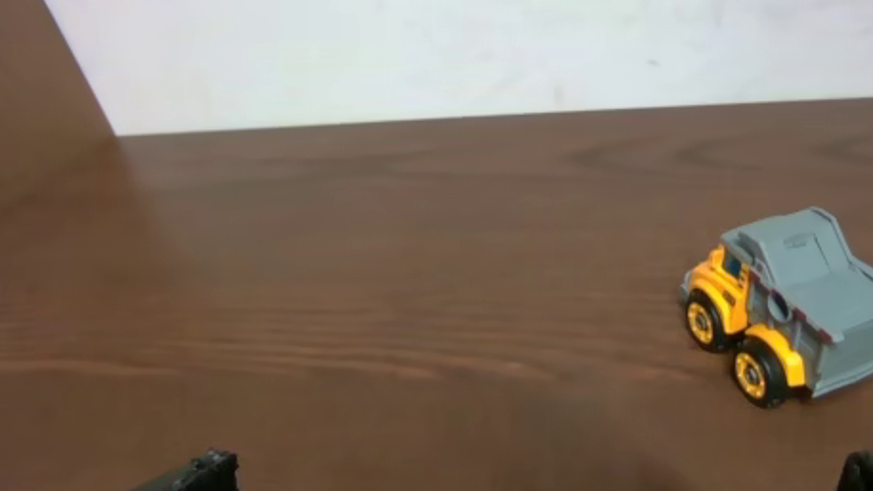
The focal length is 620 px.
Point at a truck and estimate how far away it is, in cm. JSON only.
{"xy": [795, 304], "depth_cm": 26.5}
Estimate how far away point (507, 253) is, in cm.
42.6
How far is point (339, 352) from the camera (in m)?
0.361
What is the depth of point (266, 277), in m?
0.430
